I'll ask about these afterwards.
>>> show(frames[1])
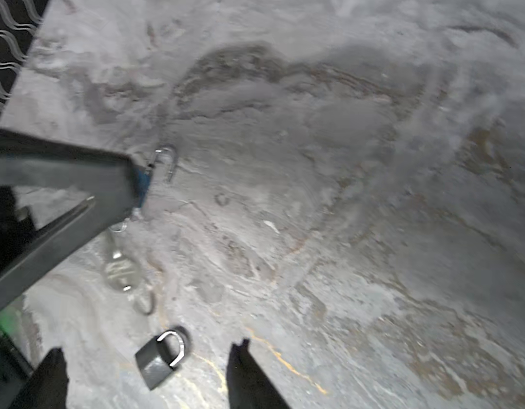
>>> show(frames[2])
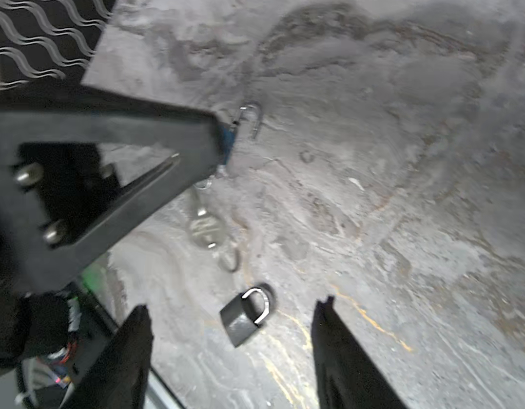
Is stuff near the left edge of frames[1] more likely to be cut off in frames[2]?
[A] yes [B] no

B

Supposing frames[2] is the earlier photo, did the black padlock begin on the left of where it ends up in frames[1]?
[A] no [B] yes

A

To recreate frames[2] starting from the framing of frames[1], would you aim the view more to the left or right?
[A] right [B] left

B

